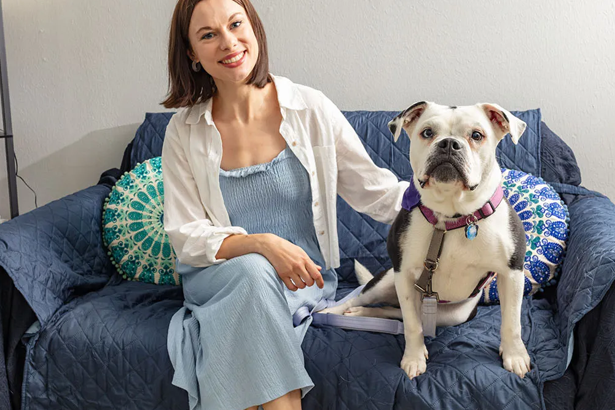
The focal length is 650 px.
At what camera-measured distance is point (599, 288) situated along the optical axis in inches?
54.6

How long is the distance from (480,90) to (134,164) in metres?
1.22

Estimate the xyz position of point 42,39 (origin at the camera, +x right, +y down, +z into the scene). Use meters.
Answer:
(-1.03, -0.64, 2.48)

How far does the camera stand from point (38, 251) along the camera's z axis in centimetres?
173

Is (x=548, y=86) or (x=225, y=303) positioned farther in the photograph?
(x=548, y=86)

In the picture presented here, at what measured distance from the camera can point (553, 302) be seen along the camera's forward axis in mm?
1782

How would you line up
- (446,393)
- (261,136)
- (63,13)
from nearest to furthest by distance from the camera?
(446,393) → (261,136) → (63,13)

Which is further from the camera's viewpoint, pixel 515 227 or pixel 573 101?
pixel 573 101

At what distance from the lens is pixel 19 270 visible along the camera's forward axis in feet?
5.35

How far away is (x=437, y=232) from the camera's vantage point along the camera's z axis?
142cm

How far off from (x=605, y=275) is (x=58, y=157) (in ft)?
6.68

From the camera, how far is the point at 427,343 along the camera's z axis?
1554mm

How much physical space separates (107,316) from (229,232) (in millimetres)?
396

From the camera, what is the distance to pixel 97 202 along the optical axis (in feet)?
6.81

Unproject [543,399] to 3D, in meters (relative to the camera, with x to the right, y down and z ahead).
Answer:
(0.49, 0.41, 1.39)

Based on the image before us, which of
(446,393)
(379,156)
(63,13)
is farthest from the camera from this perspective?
(63,13)

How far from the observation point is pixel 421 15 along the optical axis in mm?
2243

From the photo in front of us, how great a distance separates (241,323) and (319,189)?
453 millimetres

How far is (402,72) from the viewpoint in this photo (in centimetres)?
229

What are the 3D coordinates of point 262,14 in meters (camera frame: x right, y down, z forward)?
(-0.16, -0.69, 2.33)

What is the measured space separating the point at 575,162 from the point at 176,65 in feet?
4.17

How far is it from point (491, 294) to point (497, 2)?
3.32ft
